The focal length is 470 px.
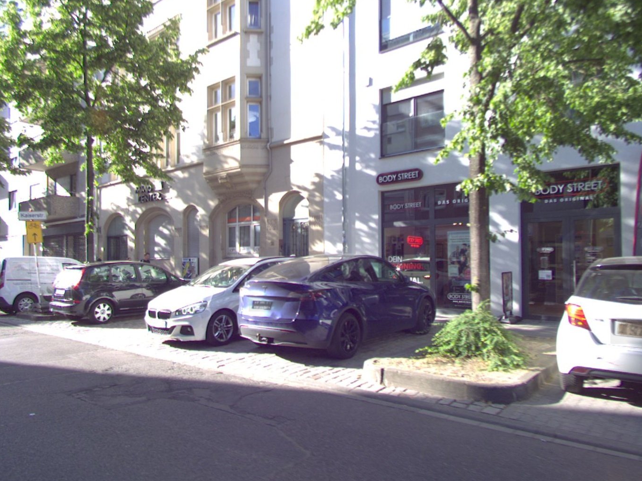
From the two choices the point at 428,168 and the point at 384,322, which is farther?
the point at 428,168

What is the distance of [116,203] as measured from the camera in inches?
889

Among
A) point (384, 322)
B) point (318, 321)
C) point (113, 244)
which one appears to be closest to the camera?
point (318, 321)

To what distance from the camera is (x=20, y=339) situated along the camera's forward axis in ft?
31.7

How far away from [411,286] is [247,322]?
3.49m

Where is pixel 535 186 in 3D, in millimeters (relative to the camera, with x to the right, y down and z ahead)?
(3182, -782, 7314)

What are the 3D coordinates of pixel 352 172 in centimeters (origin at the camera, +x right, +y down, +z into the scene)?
(92, -198, 1431)

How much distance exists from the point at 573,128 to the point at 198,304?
6341mm

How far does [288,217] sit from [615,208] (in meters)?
9.49

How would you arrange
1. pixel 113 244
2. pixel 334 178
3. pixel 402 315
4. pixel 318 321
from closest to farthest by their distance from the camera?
pixel 318 321 → pixel 402 315 → pixel 334 178 → pixel 113 244

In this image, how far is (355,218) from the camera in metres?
14.2

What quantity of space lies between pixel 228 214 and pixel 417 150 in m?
8.11

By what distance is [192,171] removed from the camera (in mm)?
18923

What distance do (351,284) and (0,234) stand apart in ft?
112

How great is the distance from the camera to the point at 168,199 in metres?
19.9

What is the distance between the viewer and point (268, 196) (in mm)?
16303

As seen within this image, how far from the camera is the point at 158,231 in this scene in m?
21.0

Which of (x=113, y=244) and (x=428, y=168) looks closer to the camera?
(x=428, y=168)

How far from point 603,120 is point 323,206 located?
8.66 m

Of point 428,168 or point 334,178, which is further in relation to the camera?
point 334,178

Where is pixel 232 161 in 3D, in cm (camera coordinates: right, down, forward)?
(-313, -272, 1645)

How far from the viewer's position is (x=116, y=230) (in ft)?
75.0

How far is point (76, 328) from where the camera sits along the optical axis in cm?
1134
